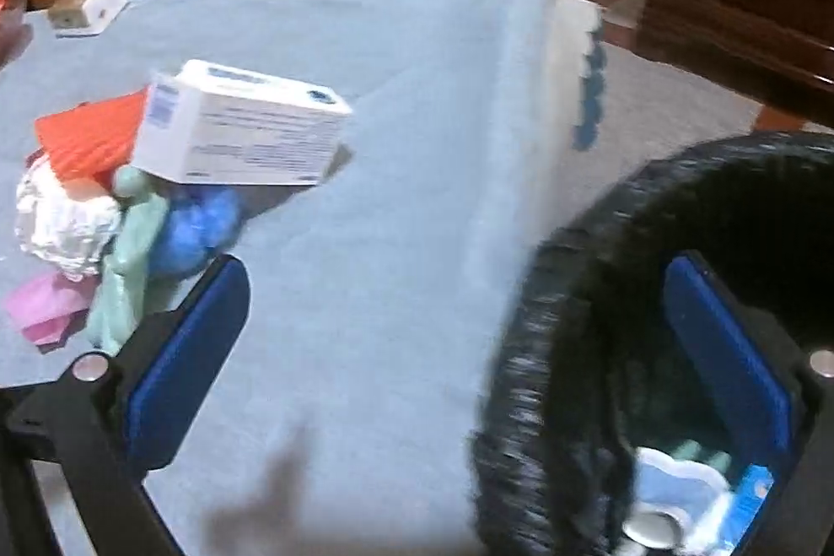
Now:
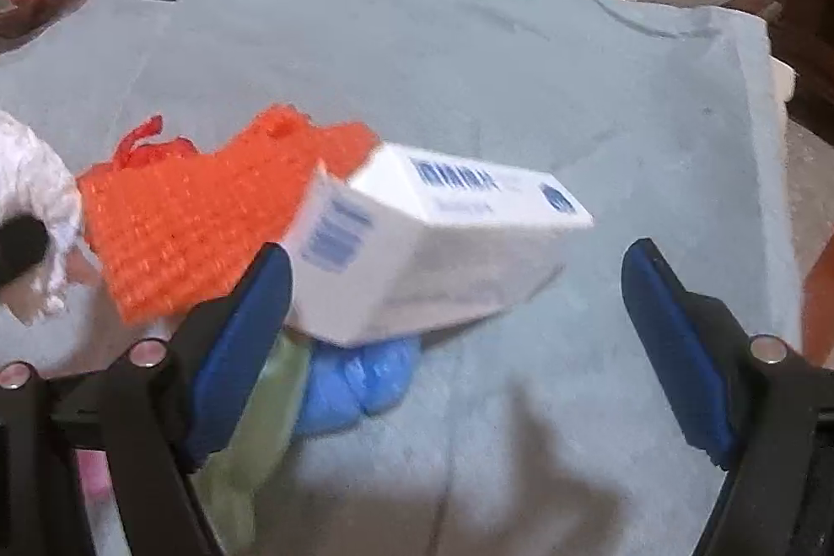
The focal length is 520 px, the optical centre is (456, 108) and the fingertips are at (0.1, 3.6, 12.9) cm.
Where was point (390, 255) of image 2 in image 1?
[190, 113]
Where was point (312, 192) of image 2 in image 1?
[149, 85]
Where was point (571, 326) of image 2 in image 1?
[352, 191]
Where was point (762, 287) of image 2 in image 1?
[486, 147]
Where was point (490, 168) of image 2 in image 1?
[271, 77]
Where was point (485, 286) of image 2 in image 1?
[269, 149]
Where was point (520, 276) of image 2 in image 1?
[299, 147]
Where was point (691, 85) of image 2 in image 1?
[470, 24]
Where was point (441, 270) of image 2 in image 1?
[227, 128]
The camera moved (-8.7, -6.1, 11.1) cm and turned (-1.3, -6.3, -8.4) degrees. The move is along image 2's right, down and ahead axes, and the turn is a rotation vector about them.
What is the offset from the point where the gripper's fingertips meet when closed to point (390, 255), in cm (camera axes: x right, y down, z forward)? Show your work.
In image 1: (190, 113)
Lens distortion: significant, but it mostly cancels in the depth
With the camera's turn undone = (190, 113) rotated by (1.3, 6.3, 8.4) degrees = (261, 68)
Shift in y = 68 - 255 = -187 px
Pixels from centre = 68 - 108 = -40 px
Depth = (focal length * move down - pixels from centre * move ahead) / shift = (520 * (-6.1) - (-40) * 11.1) / (-187) = (-3172 - (-444)) / (-187) = -2728 / (-187) = 14.6 cm
Right of the camera: about -1.9 cm
Down from the camera: about 4.3 cm
Offset = (right, down, depth) - fingertips = (-1.9, 4.3, 14.6) - (0.1, 3.6, 12.9) = (-2.0, 0.7, 1.7) cm
Would the fingertips close on that exact spot? maybe
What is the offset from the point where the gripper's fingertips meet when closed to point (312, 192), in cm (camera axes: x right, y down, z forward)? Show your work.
In image 1: (149, 85)
Lens distortion: too large to triangulate
Depth by eye: about 13.8 cm
Right of the camera: about -4.0 cm
Down from the camera: about 2.3 cm
Offset = (right, down, depth) - fingertips = (-4.0, 2.3, 13.8) - (0.1, 3.6, 12.9) = (-4.1, -1.3, 0.9) cm
Would the fingertips close on that exact spot? maybe
